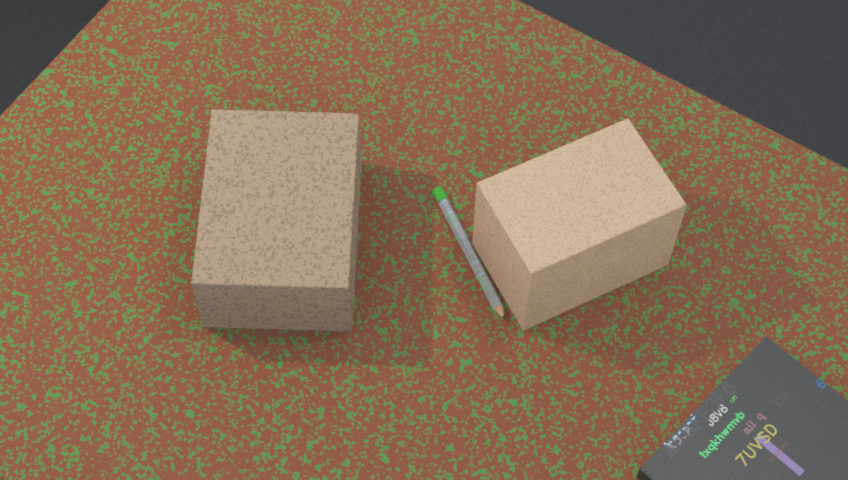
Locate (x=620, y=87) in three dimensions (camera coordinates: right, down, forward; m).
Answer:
(0.169, -0.131, 1.312)

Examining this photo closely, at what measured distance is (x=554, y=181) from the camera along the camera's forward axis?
1.152 m

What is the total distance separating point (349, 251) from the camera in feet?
3.762

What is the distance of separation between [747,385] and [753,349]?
0.102 ft

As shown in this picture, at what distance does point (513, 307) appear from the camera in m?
1.196

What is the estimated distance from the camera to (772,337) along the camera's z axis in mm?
1197

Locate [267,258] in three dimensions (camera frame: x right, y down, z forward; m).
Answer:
(-0.117, 0.014, 1.143)

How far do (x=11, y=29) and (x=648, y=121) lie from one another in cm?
124.7

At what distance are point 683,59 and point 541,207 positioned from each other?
1.137 m

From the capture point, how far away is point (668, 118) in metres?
1.297

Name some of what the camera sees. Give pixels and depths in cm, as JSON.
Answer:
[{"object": "box", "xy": [576, 223], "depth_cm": 113.5}]

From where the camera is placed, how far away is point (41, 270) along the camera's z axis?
1.221 m

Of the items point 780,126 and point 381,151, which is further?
point 780,126

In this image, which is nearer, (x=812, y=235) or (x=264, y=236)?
(x=264, y=236)

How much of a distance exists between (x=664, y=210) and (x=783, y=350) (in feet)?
0.481

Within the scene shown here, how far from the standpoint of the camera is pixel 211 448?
1.148 m

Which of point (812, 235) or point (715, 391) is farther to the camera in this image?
point (812, 235)

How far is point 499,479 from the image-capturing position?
3.733 feet
